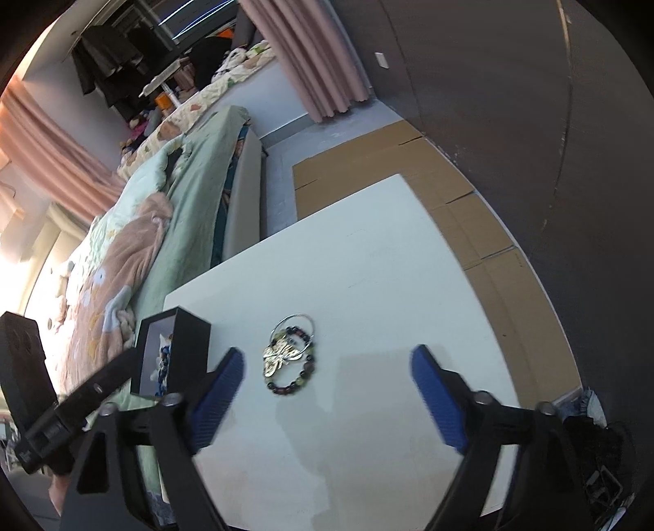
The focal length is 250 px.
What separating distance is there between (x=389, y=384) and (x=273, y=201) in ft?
3.89

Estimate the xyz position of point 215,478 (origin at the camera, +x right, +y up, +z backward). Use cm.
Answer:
(-13.0, -23.1, -20.2)

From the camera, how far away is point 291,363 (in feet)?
0.79

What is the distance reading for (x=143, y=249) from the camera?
1.763 feet

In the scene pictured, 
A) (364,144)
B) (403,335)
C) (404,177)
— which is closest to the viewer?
(403,335)

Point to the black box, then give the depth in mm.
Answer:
(180, 347), 255 mm

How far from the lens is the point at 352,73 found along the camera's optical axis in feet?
3.76

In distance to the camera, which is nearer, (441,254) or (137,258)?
(441,254)

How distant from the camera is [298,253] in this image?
30.7 centimetres

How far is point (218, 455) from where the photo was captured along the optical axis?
0.22m

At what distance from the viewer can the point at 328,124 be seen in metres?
1.45

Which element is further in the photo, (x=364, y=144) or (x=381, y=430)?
(x=364, y=144)

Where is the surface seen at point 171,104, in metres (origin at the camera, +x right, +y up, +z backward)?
(-1.128, 1.271, -1.219)

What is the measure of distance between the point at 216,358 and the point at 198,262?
349 millimetres

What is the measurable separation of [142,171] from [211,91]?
2.822ft

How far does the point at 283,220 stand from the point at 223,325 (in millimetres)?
867

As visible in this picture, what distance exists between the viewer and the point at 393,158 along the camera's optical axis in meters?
1.01

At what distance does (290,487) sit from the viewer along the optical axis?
0.573ft
